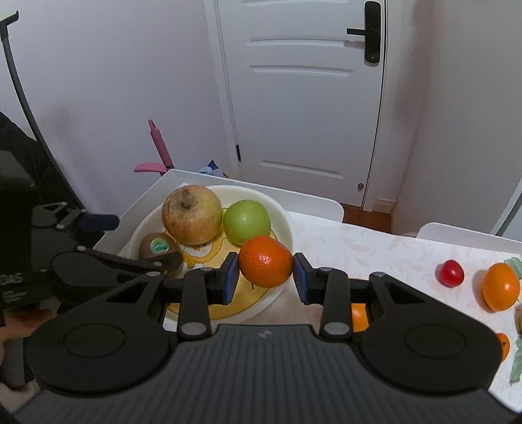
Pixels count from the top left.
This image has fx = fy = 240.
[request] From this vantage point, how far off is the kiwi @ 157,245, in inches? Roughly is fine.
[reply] 10 in
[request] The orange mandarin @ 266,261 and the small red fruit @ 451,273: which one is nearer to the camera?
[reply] the orange mandarin
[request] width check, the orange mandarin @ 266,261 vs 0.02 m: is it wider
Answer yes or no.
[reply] yes
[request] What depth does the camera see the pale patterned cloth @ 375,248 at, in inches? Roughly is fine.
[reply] 11 in
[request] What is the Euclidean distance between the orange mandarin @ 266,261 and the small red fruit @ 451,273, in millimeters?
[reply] 230 mm
